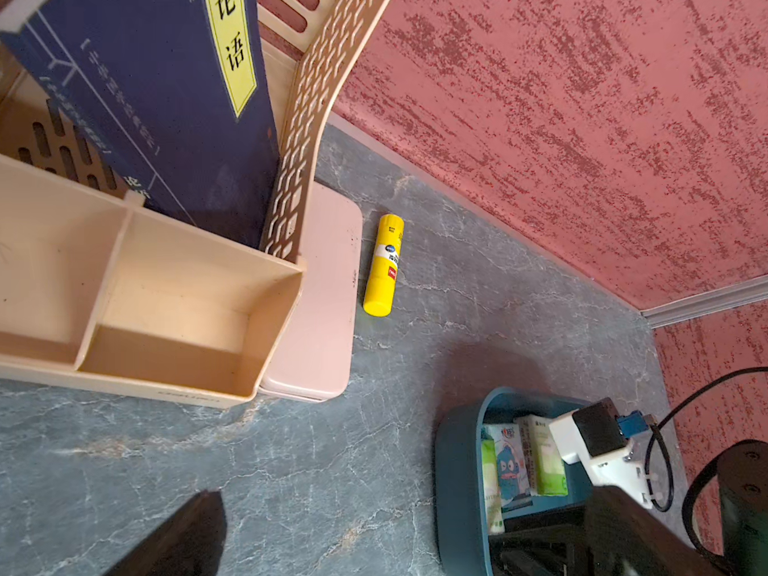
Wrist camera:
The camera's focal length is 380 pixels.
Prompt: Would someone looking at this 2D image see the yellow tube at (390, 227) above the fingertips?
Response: yes

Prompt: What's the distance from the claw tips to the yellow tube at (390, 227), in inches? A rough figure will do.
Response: 12 inches

